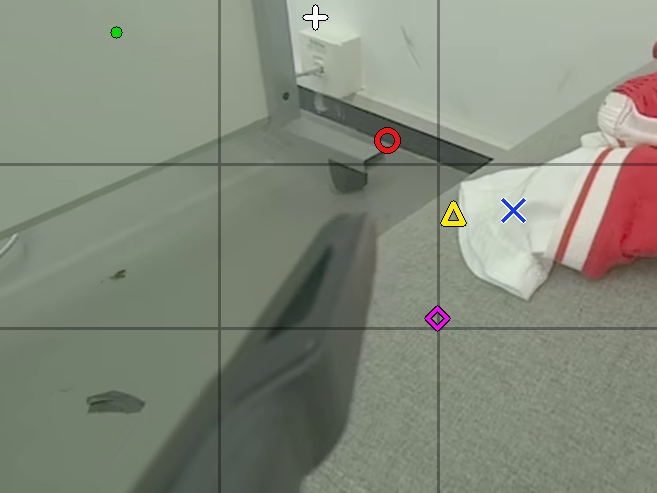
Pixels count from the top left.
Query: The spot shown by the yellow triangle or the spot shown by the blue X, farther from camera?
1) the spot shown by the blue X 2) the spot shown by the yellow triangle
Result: 2)
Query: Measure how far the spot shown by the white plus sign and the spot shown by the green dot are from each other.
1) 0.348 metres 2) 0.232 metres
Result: 1)
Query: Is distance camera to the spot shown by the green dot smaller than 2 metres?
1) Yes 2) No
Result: 1)
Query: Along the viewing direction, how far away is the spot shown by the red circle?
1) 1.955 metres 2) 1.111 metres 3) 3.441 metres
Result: 2)
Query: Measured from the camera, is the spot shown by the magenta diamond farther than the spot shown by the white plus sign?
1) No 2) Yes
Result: 1)
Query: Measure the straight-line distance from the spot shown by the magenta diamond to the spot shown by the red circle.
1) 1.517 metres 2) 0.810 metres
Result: 2)
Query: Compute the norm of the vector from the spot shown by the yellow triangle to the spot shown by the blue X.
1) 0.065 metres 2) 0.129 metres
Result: 1)
